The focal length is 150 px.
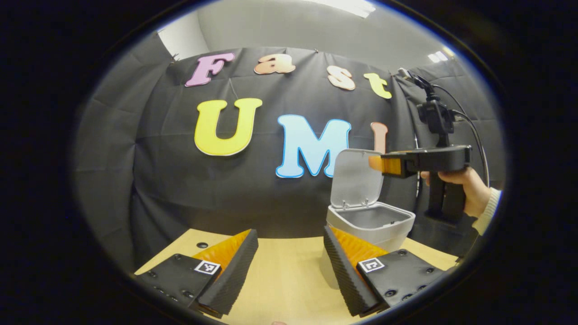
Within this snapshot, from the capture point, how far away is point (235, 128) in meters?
0.663

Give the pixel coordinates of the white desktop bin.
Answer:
(376, 226)

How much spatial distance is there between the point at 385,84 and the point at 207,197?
1.619 meters

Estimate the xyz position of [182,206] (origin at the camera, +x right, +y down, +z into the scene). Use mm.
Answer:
(-562, 239, 599)

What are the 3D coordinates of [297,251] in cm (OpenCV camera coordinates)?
(4.9, 44.4, 56.8)

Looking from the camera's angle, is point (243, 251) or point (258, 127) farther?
point (258, 127)

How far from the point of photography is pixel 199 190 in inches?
24.43

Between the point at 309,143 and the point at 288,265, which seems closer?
the point at 288,265

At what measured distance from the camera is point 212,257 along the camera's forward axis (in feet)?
0.247

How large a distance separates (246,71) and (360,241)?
98.7cm

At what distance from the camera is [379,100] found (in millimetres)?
817

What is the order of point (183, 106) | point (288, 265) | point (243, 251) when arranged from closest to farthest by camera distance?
point (243, 251) → point (288, 265) → point (183, 106)

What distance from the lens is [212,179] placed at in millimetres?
634

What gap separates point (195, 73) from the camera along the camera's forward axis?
0.628 meters

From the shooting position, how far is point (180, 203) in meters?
0.597

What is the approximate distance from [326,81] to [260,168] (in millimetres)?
737

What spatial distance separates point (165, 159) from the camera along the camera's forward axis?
0.574 meters

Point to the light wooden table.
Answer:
[280, 280]

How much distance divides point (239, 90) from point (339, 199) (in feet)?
2.546
